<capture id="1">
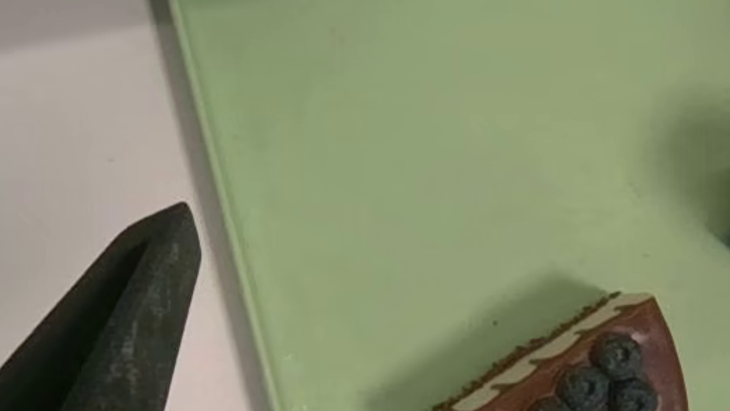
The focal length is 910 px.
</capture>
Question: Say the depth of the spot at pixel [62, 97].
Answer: 33.5cm

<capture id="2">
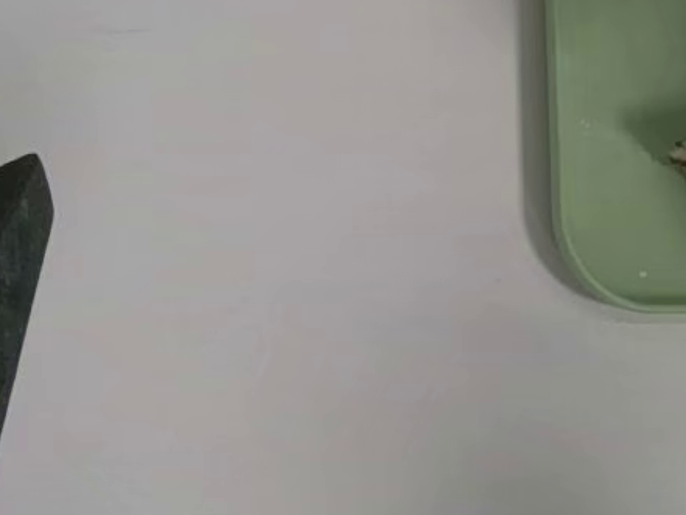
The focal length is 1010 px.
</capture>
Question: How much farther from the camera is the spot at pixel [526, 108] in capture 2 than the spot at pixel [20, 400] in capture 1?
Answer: 27.4cm

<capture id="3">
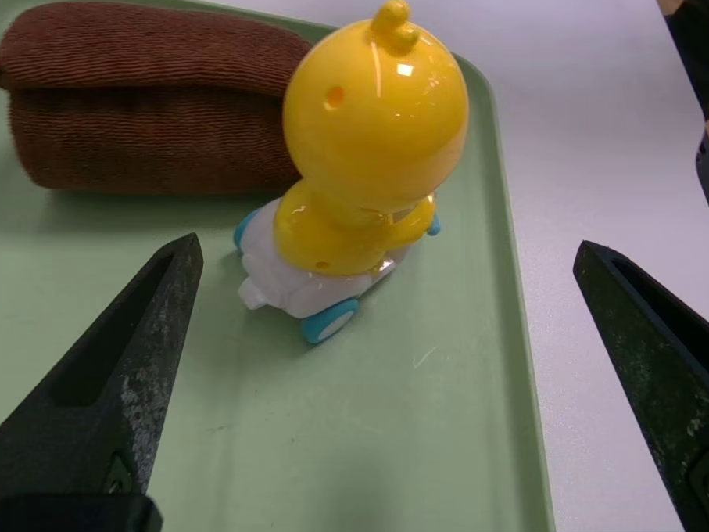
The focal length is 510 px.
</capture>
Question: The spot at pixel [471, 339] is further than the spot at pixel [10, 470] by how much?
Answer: 15.9cm

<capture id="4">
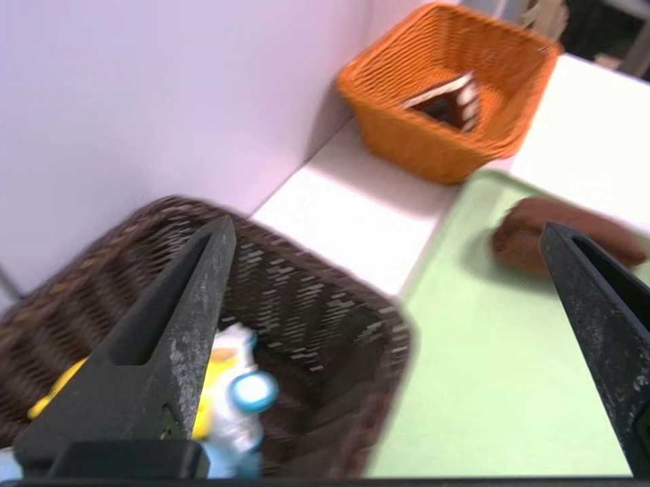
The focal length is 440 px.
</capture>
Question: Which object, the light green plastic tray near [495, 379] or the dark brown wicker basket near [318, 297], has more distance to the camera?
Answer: the light green plastic tray

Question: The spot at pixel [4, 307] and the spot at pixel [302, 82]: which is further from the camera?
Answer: the spot at pixel [302, 82]

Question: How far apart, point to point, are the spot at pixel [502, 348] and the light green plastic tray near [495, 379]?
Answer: 3.0cm

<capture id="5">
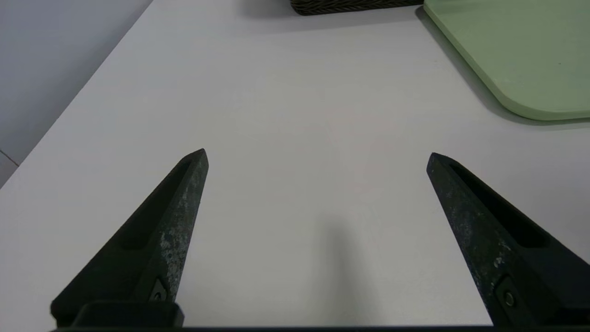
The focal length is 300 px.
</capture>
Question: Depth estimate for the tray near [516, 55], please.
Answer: 29.5cm

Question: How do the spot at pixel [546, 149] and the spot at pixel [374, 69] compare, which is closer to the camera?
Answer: the spot at pixel [546, 149]

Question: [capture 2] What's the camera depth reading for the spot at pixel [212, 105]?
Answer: 33.9cm

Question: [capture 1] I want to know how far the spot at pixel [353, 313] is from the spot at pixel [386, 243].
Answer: 2.9cm

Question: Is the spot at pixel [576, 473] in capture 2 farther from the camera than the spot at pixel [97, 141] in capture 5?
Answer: yep

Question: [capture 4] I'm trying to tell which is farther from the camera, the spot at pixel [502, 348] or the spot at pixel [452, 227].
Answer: the spot at pixel [452, 227]

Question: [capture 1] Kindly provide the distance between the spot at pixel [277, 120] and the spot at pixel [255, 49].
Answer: 2.8cm

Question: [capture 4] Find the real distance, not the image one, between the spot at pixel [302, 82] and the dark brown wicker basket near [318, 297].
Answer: 22.6cm

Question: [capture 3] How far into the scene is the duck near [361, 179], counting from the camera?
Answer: 13.6cm

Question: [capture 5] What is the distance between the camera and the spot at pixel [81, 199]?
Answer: 22.8cm

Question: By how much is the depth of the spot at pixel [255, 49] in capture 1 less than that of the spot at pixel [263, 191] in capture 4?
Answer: 10.5cm

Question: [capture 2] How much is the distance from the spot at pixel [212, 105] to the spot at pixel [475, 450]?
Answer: 14.7cm

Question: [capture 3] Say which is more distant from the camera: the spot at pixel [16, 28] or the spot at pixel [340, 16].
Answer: the spot at pixel [340, 16]

